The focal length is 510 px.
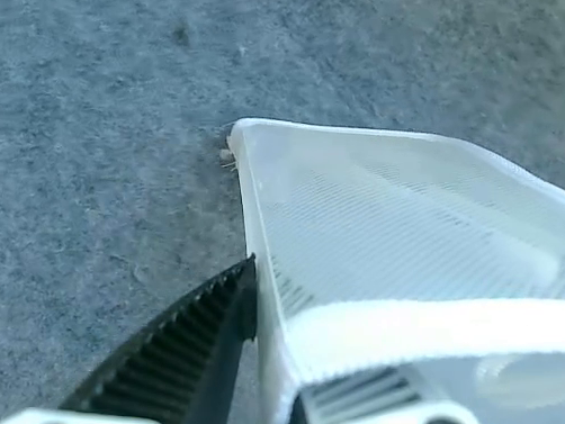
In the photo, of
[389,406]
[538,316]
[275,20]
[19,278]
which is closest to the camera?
[389,406]

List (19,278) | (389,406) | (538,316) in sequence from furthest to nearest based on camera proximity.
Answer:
(19,278) → (538,316) → (389,406)

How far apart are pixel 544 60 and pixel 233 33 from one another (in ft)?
0.591

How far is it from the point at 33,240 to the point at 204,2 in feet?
0.513

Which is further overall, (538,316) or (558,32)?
(558,32)

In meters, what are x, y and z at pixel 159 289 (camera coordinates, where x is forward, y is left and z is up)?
(0.265, 0.064, -0.040)

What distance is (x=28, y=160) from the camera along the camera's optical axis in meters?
0.263

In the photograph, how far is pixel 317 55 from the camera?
11.15 inches

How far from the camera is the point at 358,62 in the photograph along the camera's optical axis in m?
0.285

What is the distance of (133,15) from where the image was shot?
27.4cm

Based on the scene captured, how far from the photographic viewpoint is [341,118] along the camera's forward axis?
282 millimetres

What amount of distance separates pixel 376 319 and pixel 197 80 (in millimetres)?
202

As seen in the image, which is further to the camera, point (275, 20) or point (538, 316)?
point (275, 20)

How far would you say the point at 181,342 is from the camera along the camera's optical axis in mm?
105

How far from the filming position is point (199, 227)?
0.270 meters

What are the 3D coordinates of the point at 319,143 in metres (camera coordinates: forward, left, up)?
(0.262, -0.019, 0.035)

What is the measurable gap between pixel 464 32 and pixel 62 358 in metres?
0.282

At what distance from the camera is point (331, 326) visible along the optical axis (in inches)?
4.22

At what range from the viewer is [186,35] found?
276 millimetres

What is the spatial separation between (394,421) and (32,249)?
0.232 m

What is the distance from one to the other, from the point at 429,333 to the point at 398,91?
0.204 m

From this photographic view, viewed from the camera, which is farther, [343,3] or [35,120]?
[343,3]

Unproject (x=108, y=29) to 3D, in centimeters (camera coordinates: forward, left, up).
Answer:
(27.2, 9.4, 9.9)
